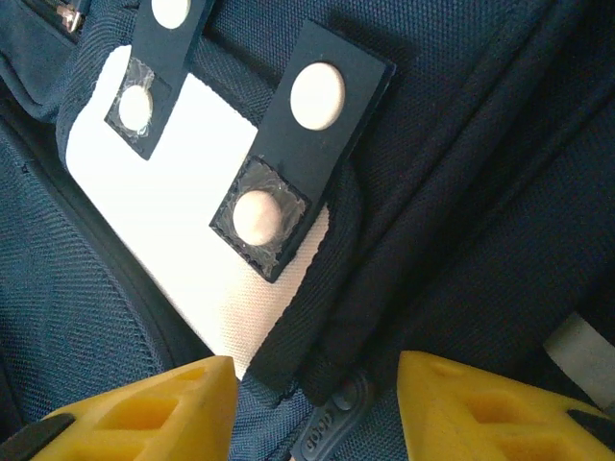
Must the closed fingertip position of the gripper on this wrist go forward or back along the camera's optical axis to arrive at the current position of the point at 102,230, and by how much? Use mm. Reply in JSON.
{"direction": "forward", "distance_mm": 39}

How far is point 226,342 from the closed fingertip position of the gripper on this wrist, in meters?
0.025

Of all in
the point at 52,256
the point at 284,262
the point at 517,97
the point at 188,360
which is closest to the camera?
the point at 517,97

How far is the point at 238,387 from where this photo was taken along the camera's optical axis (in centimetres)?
10.3

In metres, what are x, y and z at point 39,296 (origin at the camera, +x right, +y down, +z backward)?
(-0.105, 0.024, -0.147)

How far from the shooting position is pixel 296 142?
84 mm

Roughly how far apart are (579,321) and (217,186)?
0.085m

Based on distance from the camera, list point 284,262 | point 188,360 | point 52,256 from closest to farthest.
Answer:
point 284,262, point 188,360, point 52,256

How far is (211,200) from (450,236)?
0.060m

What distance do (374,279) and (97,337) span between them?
0.321 feet

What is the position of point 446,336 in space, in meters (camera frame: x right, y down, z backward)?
(0.029, 0.021, -0.080)

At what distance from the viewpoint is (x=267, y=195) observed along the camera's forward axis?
0.089 metres

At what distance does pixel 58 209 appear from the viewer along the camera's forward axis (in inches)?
5.44

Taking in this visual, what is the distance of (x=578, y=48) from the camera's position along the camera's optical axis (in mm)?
67

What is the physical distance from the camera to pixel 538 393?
67 mm

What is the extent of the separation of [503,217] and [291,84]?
0.173 feet

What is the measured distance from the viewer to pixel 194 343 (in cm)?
11.3

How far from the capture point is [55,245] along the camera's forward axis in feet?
0.460

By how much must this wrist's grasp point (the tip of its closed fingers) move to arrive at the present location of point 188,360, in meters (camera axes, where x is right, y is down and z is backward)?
(-0.036, 0.002, -0.015)

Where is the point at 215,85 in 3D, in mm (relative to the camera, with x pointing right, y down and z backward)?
(-24, -40, -101)

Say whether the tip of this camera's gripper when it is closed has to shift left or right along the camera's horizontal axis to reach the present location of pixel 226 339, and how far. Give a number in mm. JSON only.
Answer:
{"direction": "left", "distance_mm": 23}

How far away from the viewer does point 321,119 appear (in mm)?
80

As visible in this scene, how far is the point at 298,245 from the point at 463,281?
0.118ft

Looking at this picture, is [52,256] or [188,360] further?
[52,256]

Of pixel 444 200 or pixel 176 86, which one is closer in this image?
pixel 444 200

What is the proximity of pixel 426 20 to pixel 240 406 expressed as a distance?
0.104 meters

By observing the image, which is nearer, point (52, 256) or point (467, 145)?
point (467, 145)
